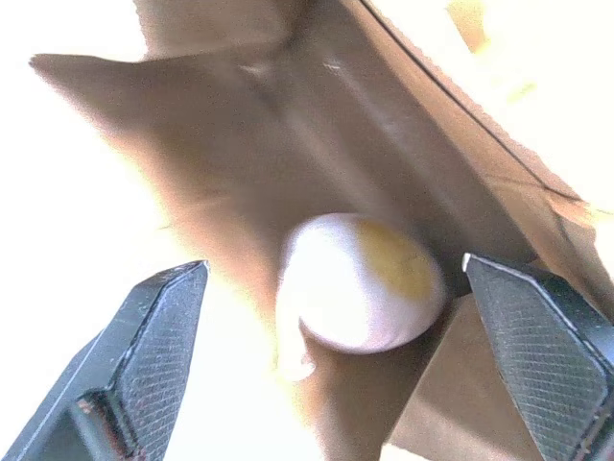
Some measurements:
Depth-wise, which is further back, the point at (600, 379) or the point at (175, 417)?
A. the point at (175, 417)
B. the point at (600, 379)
A.
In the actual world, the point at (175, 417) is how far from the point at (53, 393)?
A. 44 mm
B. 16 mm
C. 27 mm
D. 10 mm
C.
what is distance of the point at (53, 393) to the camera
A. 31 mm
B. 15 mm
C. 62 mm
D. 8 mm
C.
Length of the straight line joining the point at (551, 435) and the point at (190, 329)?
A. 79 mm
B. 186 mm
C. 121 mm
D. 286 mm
A.
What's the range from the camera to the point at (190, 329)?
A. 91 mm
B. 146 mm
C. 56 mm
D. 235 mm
A.
